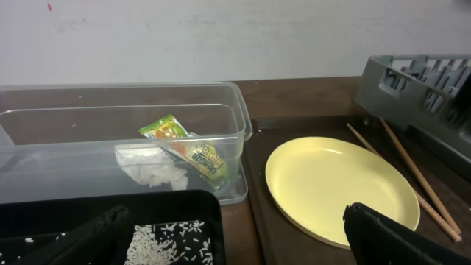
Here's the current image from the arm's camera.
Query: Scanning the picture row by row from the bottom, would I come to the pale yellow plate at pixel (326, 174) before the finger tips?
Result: No.
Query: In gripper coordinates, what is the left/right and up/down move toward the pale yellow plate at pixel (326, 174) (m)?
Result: Right: 0.126 meters, then down: 0.128 meters.
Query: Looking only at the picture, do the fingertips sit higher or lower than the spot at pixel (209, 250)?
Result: Higher.
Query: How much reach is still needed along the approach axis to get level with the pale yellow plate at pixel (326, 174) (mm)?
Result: Approx. 207 millimeters.
